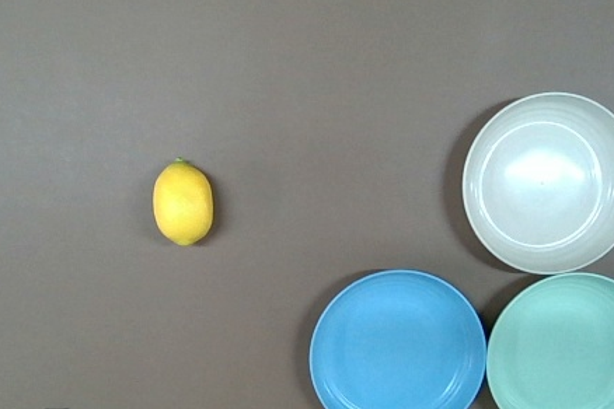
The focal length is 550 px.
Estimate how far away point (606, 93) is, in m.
0.604
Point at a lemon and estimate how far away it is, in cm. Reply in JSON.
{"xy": [185, 203], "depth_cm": 55.4}
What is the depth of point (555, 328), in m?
0.619
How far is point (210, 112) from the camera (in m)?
0.603
